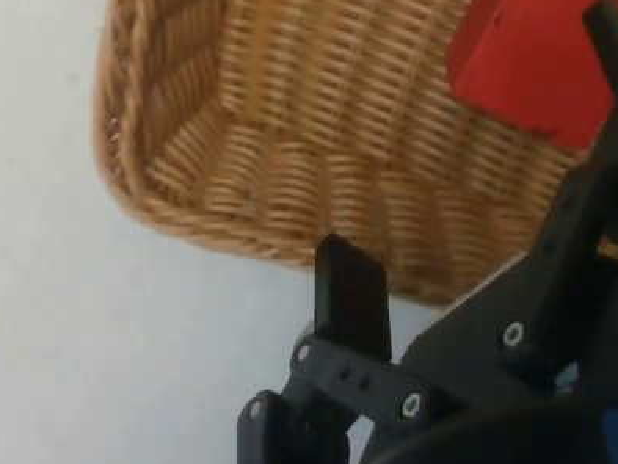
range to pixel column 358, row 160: 384 mm.
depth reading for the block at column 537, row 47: 311 mm.
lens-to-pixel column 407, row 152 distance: 386 mm.
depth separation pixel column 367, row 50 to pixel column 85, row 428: 105 mm.
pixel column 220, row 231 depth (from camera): 347 mm.
